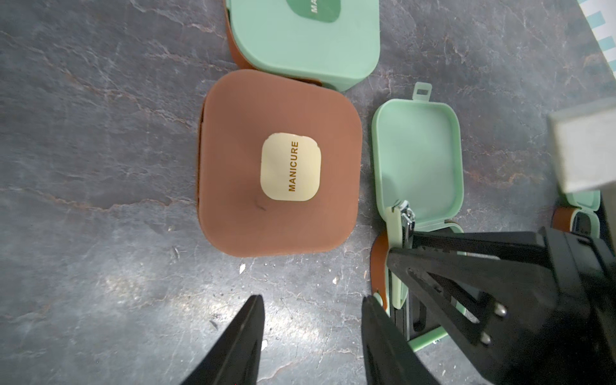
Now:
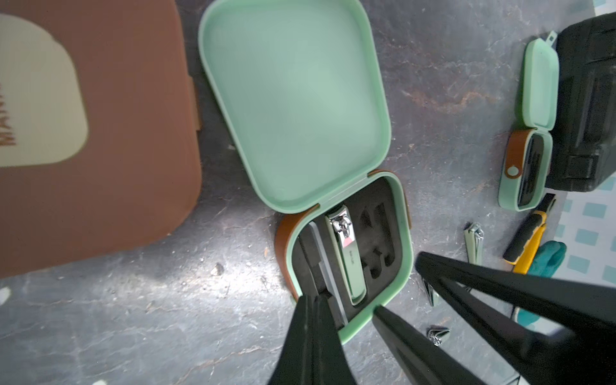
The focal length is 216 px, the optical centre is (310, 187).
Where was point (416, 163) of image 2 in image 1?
[472, 225]
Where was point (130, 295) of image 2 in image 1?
[291, 284]
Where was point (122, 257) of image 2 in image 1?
[293, 259]
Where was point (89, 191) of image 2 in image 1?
[314, 216]
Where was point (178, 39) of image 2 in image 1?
[360, 144]
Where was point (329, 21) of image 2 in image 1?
[419, 126]
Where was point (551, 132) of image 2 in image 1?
[596, 212]
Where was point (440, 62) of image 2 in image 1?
[492, 150]
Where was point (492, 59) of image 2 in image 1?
[534, 149]
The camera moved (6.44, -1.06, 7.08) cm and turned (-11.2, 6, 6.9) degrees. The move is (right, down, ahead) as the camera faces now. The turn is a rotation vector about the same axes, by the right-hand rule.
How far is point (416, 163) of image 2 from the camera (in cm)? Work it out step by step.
Same point in image 1: (472, 225)
Lens distortion: small
With the camera's turn undone = (472, 225) rotated by (11.2, -6, -6.9) degrees = (439, 164)
Parallax in x = 439 - 416 = 23 px
Pixels from centre = 439 - 310 = 129 px
Depth = (focal length · move right - pixels from centre · move ahead) / parallax = (216 · 6.44 - 129 · 7.08) / 23 = (1391.04 - 913.32) / 23 = 477.72 / 23 = 20.8 cm
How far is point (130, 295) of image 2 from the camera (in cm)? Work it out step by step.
Same point in image 1: (291, 284)
Lens distortion: small
With the camera's turn undone = (291, 284) rotated by (11.2, -6, -6.9) degrees = (279, 240)
Parallax in x = 279 - 130 = 149 px
Pixels from centre = 279 - 310 = -31 px
Depth = (focal length · move right - pixels from centre · move ahead) / parallax = (216 · 6.44 - (-31) · 7.08) / 149 = (1391.04 - (-219.48)) / 149 = 1610.52 / 149 = 10.8 cm
